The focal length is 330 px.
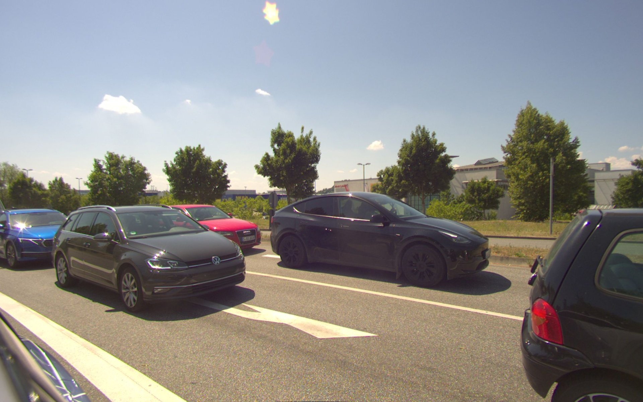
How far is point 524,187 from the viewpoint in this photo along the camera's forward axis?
2401 cm

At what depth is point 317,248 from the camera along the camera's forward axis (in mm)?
6768

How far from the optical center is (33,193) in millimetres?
41644

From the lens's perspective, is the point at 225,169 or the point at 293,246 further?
the point at 225,169

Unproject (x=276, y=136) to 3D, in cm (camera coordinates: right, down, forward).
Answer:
(-352, -538, 2939)

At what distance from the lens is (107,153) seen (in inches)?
1649

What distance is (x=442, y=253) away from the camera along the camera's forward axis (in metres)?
5.42

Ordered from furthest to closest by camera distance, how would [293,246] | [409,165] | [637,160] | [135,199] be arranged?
[135,199]
[637,160]
[409,165]
[293,246]

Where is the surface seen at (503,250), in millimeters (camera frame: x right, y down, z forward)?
(4365, 1147, 7801)

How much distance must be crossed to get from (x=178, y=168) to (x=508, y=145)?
108ft

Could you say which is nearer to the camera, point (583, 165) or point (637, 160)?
point (583, 165)

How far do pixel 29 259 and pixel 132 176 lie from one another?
120ft

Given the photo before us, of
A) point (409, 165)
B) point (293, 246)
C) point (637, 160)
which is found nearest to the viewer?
point (293, 246)

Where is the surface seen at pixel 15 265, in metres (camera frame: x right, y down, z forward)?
(-7.39, 1.56, 8.20)

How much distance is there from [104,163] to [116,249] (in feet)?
143

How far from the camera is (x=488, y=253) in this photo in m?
5.60

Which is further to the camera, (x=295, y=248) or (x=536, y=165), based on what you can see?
(x=536, y=165)

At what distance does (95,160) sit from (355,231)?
44.8 metres

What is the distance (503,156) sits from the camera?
25296 mm

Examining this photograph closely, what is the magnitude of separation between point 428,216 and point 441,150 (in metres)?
23.9

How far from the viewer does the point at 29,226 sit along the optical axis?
8949 mm

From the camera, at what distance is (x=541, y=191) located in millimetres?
24936

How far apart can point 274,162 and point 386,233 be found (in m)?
22.6
